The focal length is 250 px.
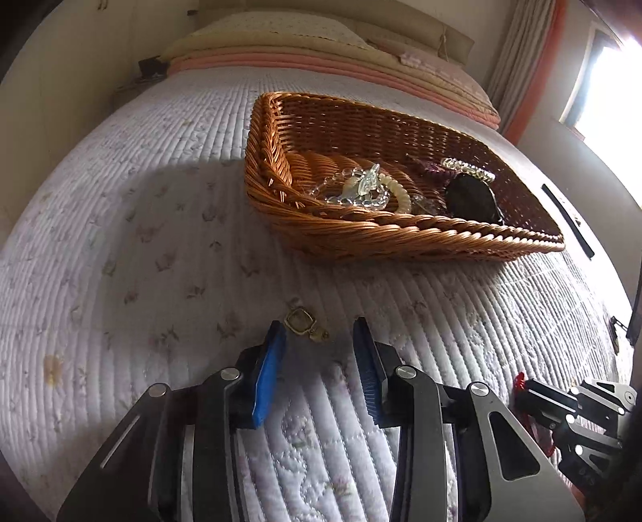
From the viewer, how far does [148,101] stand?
332 millimetres

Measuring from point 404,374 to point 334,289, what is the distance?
0.077m

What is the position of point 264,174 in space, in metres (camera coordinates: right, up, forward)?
(-0.024, 0.039, 0.097)

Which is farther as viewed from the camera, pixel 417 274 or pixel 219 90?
pixel 219 90

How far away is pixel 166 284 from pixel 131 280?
2.7 centimetres

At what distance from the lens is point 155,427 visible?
0.160 feet

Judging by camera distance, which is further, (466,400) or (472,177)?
(472,177)

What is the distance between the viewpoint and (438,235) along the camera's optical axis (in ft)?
0.330

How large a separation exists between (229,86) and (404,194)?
50.3 cm

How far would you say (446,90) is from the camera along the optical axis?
2.921 feet

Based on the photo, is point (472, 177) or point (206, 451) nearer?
point (206, 451)

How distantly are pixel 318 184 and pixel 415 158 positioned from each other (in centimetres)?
12.0

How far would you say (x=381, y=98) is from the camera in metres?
0.574

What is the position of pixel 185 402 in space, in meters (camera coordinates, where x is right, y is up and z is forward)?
(-0.047, -0.047, 0.066)

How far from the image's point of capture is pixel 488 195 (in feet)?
0.530

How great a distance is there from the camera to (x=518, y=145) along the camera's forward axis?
1370mm

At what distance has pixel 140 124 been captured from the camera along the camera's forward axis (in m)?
0.255

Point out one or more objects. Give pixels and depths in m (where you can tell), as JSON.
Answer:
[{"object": "small brass-coloured pendant", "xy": [299, 320], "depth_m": 0.130}, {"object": "brown wicker basket", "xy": [401, 237], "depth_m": 0.098}, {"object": "pale quilted bedspread", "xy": [160, 240], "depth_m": 0.141}, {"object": "cream bead bracelet", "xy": [403, 197]}]
